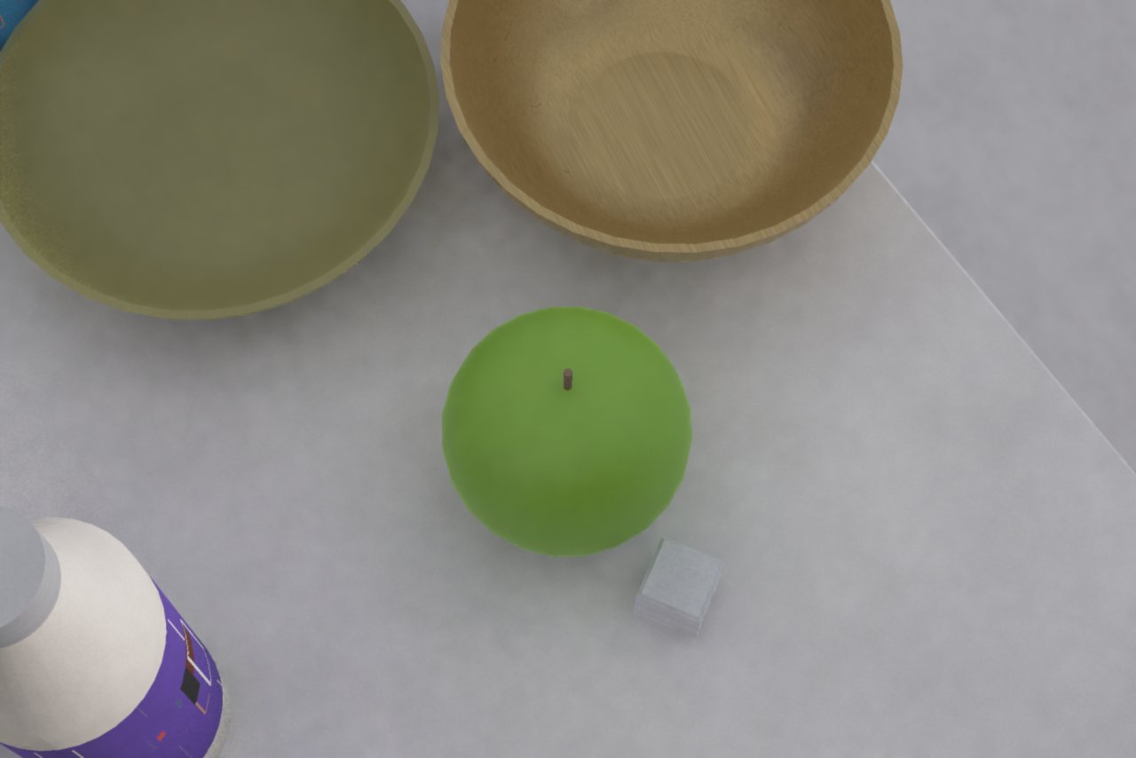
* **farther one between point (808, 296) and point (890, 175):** Point (890, 175)
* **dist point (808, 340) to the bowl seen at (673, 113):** 3.8 inches
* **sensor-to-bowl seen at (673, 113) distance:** 23.3 inches
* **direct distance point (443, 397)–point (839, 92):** 6.8 inches
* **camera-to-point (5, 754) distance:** 19.9 inches
